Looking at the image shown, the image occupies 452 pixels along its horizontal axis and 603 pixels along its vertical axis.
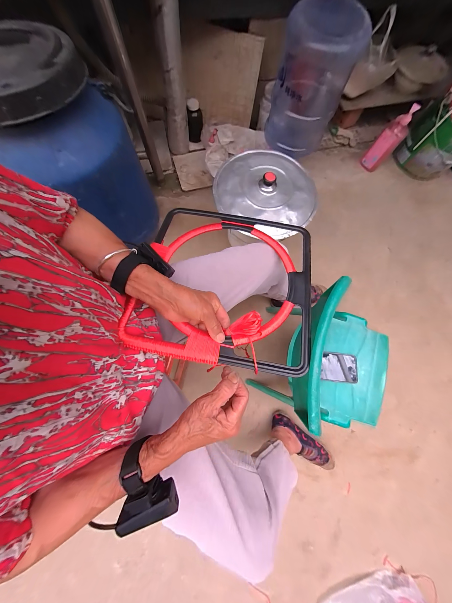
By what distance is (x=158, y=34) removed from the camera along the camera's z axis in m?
0.674

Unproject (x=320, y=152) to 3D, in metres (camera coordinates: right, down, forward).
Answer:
(0.508, -0.800, 1.074)

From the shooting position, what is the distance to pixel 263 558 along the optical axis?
0.322 meters

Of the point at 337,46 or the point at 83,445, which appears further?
the point at 337,46

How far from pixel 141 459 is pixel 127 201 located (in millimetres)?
629

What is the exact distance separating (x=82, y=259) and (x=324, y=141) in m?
1.360

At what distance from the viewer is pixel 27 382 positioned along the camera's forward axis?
0.571 ft

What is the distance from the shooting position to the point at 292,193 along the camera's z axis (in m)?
0.651

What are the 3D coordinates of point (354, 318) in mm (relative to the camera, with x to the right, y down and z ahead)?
(386, 50, 597)

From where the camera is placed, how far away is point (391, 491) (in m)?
0.759

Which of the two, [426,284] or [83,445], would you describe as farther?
[426,284]

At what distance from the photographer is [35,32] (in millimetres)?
428

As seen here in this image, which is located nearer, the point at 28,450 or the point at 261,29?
the point at 28,450

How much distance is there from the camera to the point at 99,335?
0.862 ft

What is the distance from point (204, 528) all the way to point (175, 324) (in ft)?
1.150

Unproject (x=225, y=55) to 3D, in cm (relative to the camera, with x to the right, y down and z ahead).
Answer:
(-0.1, -102.4, 83.0)

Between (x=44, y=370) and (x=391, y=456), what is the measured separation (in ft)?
3.761

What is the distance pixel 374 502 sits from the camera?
747 mm

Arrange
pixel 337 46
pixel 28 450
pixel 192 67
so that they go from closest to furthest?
pixel 28 450 < pixel 337 46 < pixel 192 67

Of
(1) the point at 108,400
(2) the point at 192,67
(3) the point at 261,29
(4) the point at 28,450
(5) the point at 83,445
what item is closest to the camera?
(4) the point at 28,450

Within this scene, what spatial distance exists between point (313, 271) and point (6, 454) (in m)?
0.970

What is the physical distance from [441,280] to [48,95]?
1443mm

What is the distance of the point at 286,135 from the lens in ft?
2.928
